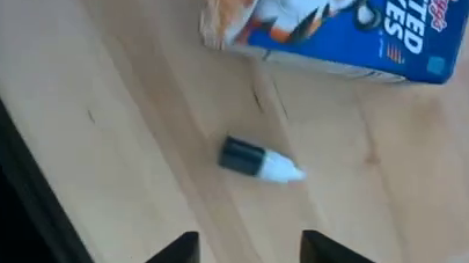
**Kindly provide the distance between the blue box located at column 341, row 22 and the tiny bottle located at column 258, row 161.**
7.9 centimetres.

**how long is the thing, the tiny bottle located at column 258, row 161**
5.1 centimetres.

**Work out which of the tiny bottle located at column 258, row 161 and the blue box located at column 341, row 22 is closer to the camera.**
The blue box.

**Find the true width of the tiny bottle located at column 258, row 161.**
1.7 centimetres.

